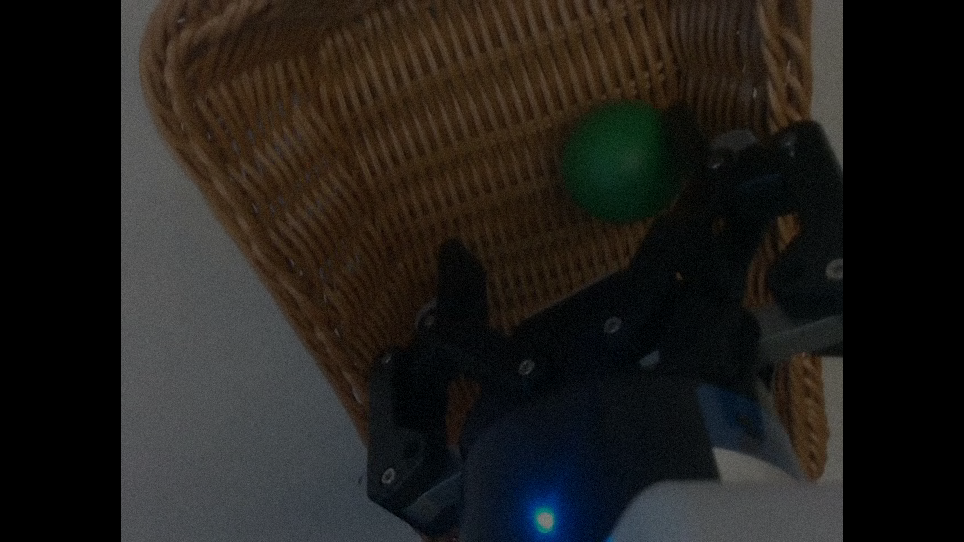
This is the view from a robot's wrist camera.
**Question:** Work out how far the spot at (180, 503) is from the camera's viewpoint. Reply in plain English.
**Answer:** The spot at (180, 503) has a depth from the camera of 41.3 cm.

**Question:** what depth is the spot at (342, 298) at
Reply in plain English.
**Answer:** The distance between the lens and the spot at (342, 298) is 26.5 cm.

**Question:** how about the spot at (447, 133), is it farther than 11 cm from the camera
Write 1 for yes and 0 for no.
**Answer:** 1

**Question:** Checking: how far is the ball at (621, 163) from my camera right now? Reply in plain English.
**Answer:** The distance between the lens and the ball at (621, 163) is 23.2 cm.

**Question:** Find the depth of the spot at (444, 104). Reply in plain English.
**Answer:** The spot at (444, 104) has a depth from the camera of 25.4 cm.

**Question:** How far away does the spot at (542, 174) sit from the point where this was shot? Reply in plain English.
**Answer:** Along the camera's viewing axis, the spot at (542, 174) is 27.4 cm out.

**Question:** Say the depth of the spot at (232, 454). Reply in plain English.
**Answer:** In camera coordinates, the spot at (232, 454) has a depth of 38.8 cm.

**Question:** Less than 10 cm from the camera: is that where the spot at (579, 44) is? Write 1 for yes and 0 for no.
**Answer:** 0

